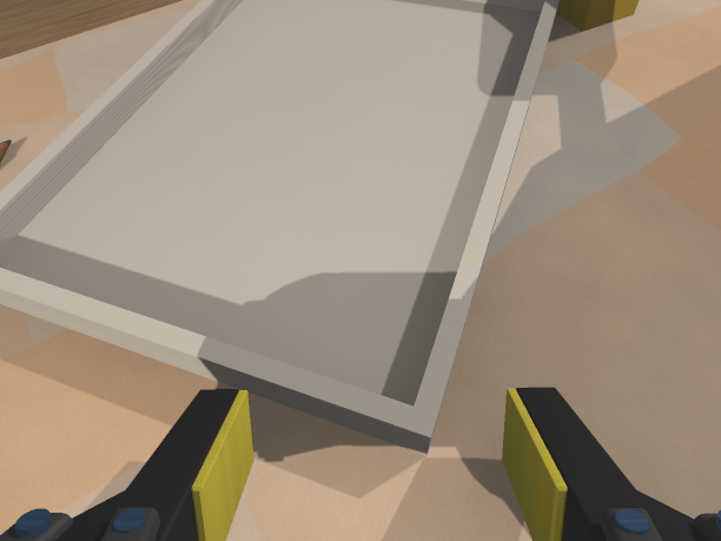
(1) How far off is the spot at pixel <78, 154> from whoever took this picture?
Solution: ~188 millimetres
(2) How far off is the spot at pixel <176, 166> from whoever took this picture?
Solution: ~190 millimetres
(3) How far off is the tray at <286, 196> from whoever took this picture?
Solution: ~179 millimetres
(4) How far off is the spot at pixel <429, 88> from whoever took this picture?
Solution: ~211 millimetres
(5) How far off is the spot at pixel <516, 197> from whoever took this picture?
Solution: ~178 millimetres
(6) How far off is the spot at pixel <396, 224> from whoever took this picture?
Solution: ~169 millimetres
